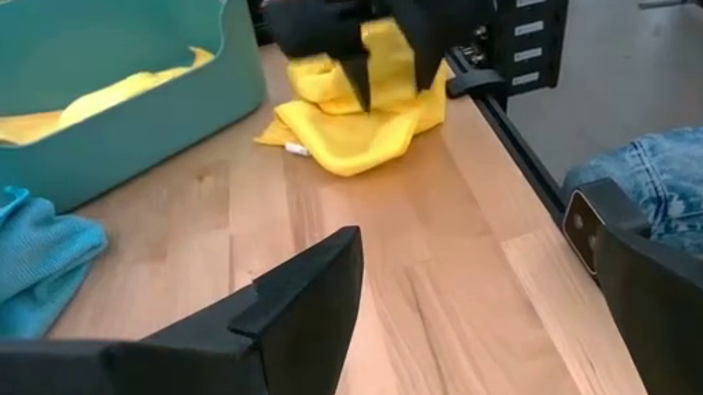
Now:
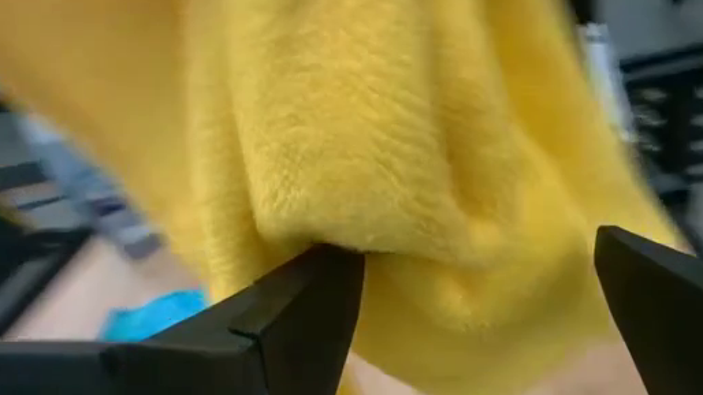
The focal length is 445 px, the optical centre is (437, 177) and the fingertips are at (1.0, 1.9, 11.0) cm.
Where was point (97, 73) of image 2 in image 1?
out of view
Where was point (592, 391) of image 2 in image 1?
[411, 268]
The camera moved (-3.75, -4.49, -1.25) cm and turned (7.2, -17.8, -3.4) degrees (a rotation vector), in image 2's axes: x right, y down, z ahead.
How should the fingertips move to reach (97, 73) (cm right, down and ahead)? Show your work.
In image 1: out of view, so can't triangulate
Estimated depth ≈ 12.9 cm
Right of the camera ≈ -10.0 cm
Down from the camera ≈ -3.1 cm
From the fingertips = (right, down, depth) - fingertips = (-10.0, -3.1, 12.9) - (1.0, 1.9, 11.0) = (-11.0, -5.0, 1.9) cm
Would the fingertips close on that exact spot? no
